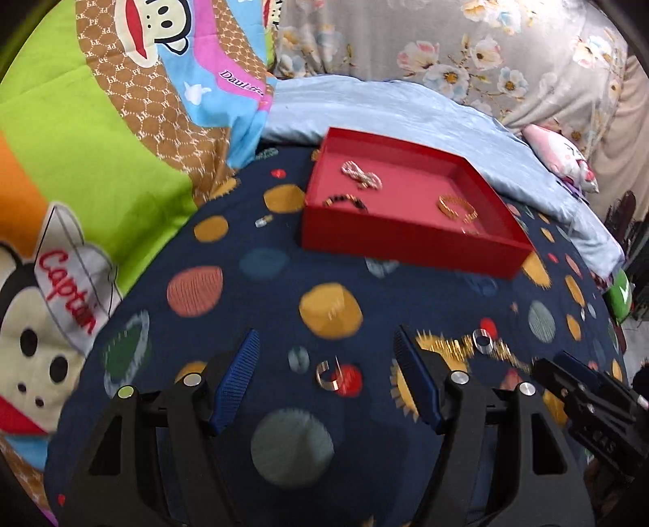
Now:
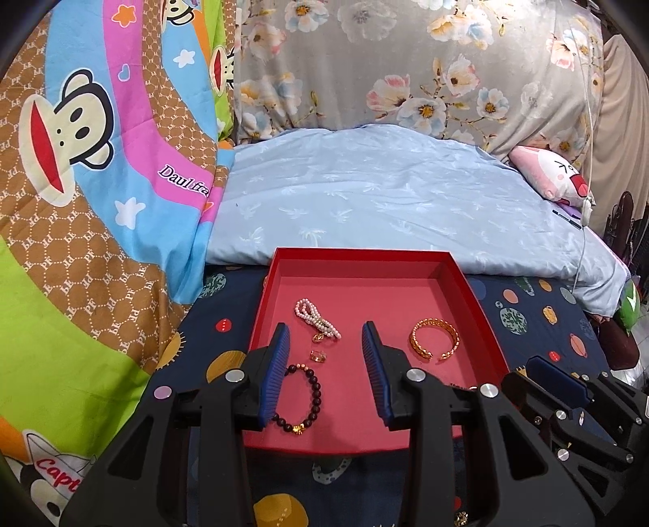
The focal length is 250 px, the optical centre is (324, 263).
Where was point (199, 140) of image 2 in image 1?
[253, 60]
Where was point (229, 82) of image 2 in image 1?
[275, 24]
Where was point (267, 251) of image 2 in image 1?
[319, 132]
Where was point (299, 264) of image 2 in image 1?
[345, 144]
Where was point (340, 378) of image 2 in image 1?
[383, 212]
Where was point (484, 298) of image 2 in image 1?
hidden
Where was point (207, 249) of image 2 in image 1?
[265, 127]
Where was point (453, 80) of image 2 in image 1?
[479, 55]
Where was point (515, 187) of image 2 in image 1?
[524, 155]
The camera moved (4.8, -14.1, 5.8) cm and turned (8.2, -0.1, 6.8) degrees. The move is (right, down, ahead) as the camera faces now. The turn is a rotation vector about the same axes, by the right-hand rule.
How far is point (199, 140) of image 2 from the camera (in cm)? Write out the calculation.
Match in image 1: (253, 60)
Lens distortion: too large to triangulate
Estimated depth ≈ 47.0 cm
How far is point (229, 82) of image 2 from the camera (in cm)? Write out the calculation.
Match in image 1: (275, 24)
Lens distortion: too large to triangulate
Estimated depth ≈ 65.2 cm
